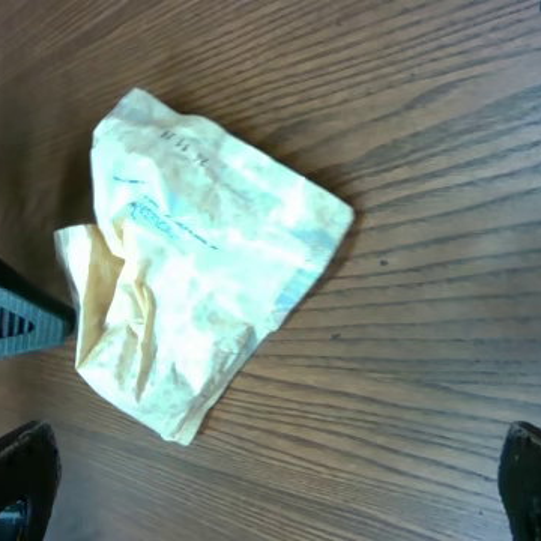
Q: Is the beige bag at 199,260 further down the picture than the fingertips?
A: no
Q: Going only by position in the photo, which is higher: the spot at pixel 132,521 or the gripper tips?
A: the gripper tips
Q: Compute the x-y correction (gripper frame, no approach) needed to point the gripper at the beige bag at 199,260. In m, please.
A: 0.038 metres to the left, 0.022 metres down
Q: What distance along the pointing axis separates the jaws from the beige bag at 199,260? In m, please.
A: approx. 0.140 metres
